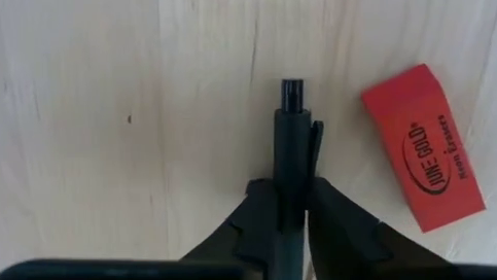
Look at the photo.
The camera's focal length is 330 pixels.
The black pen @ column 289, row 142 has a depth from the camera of 8.7 cm.
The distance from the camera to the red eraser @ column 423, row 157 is 8.7 cm.
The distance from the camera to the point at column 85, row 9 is 8.2 cm.
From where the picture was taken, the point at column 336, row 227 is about 7.0 cm away.
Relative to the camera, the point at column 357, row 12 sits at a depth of 8.0 cm.
